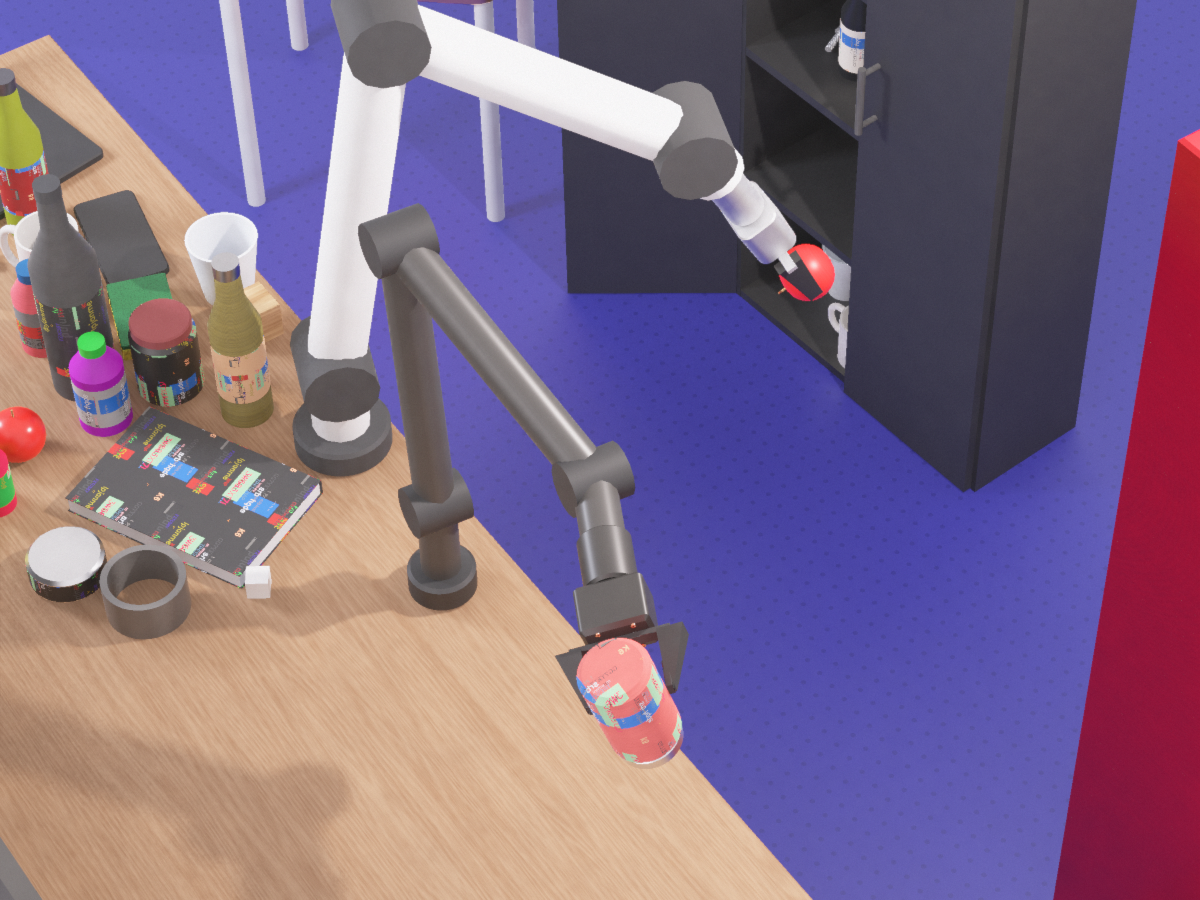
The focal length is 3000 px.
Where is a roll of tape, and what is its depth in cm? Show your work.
Location: (137, 570)
Endpoints: (136, 546), (154, 637)
Apparent size = √((154 − 136)² + (637 − 546)²) = 93 px
True size ≈ 10.3 cm
Distance = focal length × true size / apparent size = 3000 × 10.3 / 93 = 332.3 cm
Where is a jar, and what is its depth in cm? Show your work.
Location: (630, 703)
Endpoints: (597, 721), (665, 686)
Apparent size = √((665 − 597)² + (721 − 686)²) = 76 px
True size ≈ 6.9 cm
Distance = focal length × true size / apparent size = 3000 × 6.9 / 76 = 272.4 cm
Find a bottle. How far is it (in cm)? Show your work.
Location: (100, 387)
Endpoints: (73, 389), (125, 378)
Apparent size = √((125 − 73)² + (389 − 378)²) = 53 px
True size ≈ 5.8 cm
Distance = focal length × true size / apparent size = 3000 × 5.8 / 53 = 328.3 cm
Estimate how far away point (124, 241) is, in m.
3.583
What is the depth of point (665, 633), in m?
2.742
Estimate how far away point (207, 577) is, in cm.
323.6
